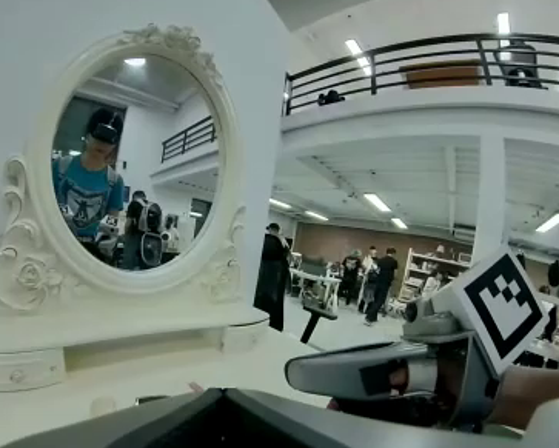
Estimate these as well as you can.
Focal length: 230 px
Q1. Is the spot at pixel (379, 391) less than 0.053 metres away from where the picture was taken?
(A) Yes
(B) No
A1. B

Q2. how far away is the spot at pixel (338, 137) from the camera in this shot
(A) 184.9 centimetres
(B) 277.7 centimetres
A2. B

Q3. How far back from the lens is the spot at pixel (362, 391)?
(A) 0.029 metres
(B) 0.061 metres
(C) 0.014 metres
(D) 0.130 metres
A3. D

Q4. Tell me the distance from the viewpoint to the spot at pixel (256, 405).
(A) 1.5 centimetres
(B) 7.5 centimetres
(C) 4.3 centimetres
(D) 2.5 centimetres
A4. B

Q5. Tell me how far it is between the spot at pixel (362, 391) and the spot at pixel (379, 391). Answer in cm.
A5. 1.2 centimetres

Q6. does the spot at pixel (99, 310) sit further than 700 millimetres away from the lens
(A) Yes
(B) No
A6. B

